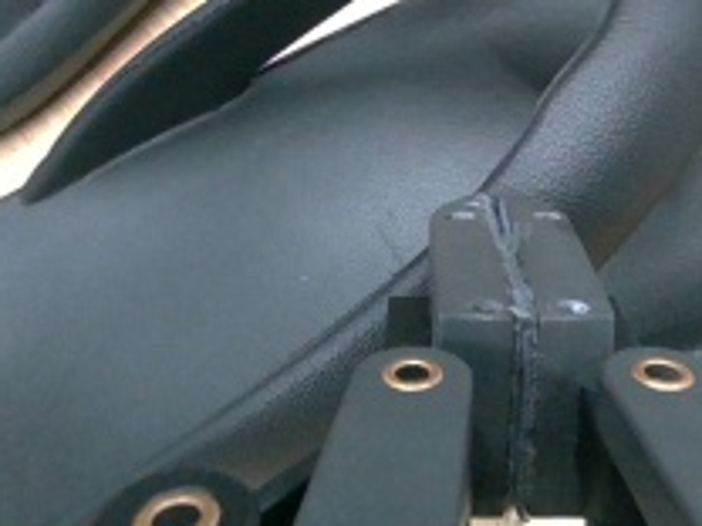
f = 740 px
Report the depth value at pixel (x=474, y=21). Answer: ~173 millimetres
Is pixel (x=453, y=247) further back in the scene than pixel (x=5, y=106)? Answer: no
Pixel (x=629, y=1) is how far from the camera? Answer: ~102 millimetres
checking depth order, pixel (x=629, y=463) or pixel (x=221, y=386) nearer the camera? Answer: pixel (x=629, y=463)
